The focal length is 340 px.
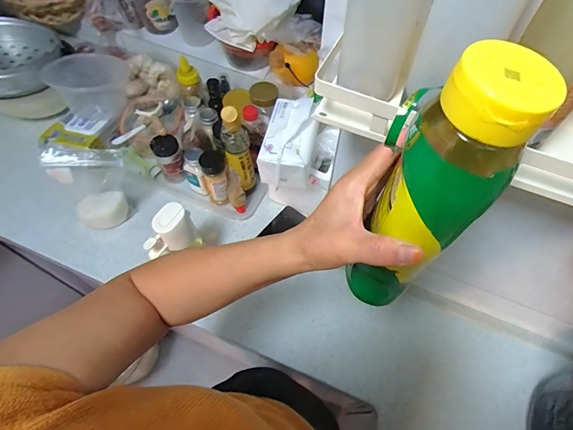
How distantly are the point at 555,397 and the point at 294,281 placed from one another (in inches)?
19.75

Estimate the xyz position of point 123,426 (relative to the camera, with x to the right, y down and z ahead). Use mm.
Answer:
(-109, 143, 240)

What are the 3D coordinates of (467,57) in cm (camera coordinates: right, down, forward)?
(9.0, -7.8, 16.0)

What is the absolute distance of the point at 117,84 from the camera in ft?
2.94

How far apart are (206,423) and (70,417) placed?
0.322ft

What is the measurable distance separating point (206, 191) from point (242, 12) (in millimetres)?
428

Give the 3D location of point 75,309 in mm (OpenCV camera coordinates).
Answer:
(-184, 84, 315)

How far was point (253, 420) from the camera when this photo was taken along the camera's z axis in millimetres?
306

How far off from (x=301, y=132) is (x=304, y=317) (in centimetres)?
37.4

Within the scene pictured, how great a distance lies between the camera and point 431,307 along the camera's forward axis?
26.89 inches

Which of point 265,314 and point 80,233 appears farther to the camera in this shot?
point 80,233

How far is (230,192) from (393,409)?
56.3 cm

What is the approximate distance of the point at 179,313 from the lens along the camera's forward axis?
34.5cm

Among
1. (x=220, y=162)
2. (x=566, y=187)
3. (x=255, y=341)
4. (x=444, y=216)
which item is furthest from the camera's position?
(x=220, y=162)

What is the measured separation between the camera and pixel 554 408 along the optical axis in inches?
20.04

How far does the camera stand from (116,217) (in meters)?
0.79

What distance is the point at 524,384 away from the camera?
0.62m

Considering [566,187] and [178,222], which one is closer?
[566,187]

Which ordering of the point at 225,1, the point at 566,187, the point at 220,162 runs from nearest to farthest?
the point at 566,187 < the point at 220,162 < the point at 225,1

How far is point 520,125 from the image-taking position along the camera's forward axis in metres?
0.15

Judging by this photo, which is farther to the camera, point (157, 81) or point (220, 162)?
point (157, 81)

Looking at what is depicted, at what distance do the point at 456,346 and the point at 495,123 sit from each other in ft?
2.12

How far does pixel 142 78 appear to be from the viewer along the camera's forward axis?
96.5cm
